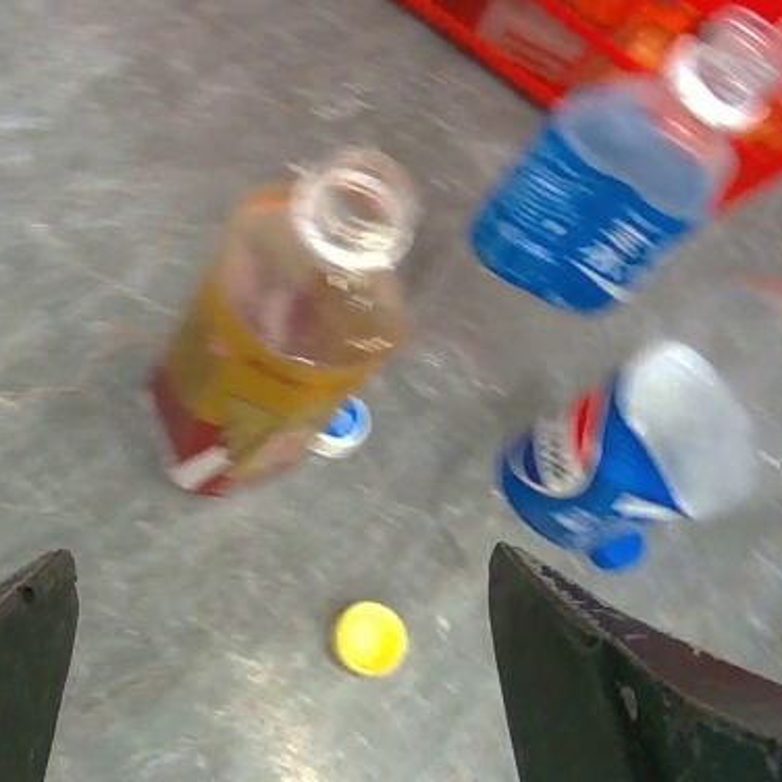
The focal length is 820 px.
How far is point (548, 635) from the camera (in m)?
0.118
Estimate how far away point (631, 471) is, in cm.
28.4
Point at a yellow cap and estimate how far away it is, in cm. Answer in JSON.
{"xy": [371, 641], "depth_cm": 36.0}
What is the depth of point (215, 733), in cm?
33.6
